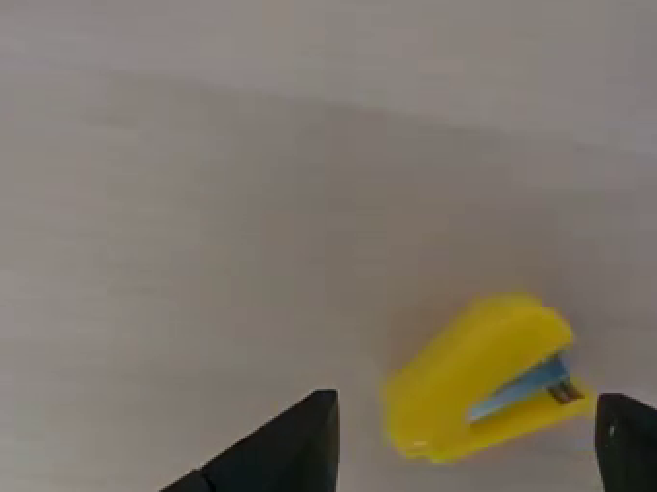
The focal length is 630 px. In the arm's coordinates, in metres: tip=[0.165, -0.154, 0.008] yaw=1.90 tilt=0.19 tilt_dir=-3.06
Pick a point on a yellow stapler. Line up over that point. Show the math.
Yellow stapler: pixel (477, 378)
Spot straight below the gripper: (469, 401)
Offset right in the image ≈ 0.001 m
Offset up in the image ≈ 0.005 m
Image right, in the arm's axes = (cos(yaw), sin(yaw)) = (cos(1.90), sin(1.90)) = (-0.323, 0.946)
Image up, in the arm's axes = (-sin(yaw), cos(yaw)) = (-0.946, -0.323)
Move = offset right * image right + offset up * image up = 0.001 * (-0.323, 0.946) + 0.005 * (-0.946, -0.323) = (-0.005, -0.001) m
Target = tip + move = (0.165, -0.154) + (-0.005, -0.001) = (0.160, -0.155) m
Distance to move = sqrt((-0.005)^2 + (-0.001)^2) = 0.005 m
Lined up before moving (within 0.02 m)? 0.005 < 0.02, so yes
